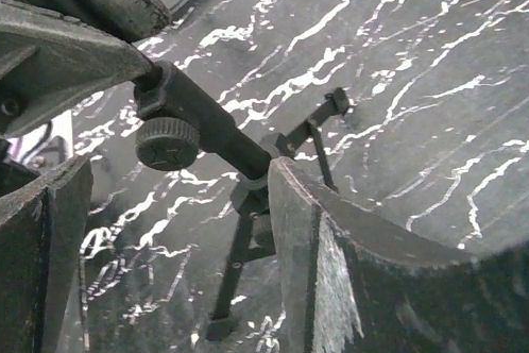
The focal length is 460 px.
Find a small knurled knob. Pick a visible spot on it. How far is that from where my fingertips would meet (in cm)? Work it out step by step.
Where the fingertips would meet: at (177, 165), depth ≈ 14.9 cm
Small knurled knob: at (168, 137), depth ≈ 15.2 cm
Forward = object depth - fingertip depth = 15.2 - 14.9 = 0.3 cm
Right of the fingertips ≈ -0.3 cm
Down from the fingertips ≈ -0.9 cm
Straight-line distance = √(forward² + right² + down²) = √(0.3² + (-0.3)² + (-0.9)²) = 1.0 cm
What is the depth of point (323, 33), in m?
0.362
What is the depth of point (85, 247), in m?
0.416
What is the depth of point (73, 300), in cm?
38.6
